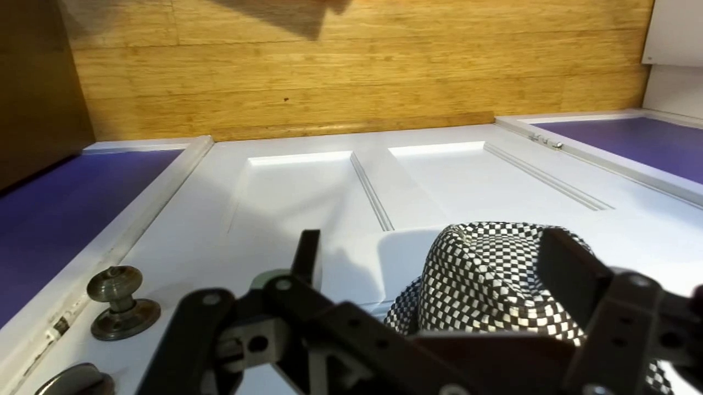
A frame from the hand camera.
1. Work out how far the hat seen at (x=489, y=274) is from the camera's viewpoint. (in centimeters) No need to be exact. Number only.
30
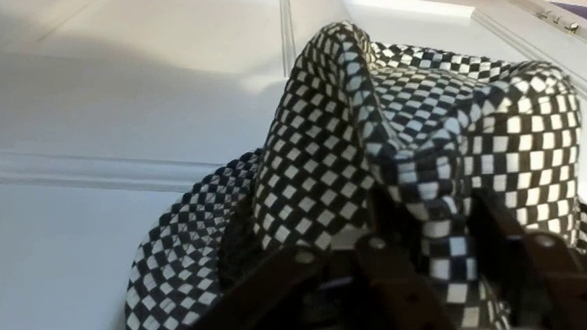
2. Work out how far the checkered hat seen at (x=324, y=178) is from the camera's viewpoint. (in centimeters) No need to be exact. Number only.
21
